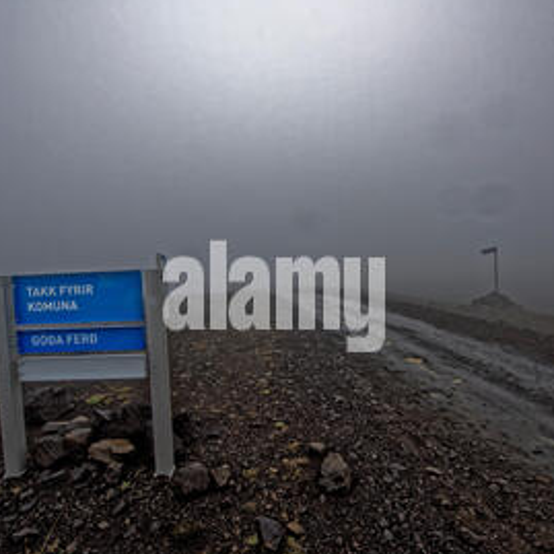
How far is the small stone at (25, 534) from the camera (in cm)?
278.0
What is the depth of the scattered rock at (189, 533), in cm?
271.8
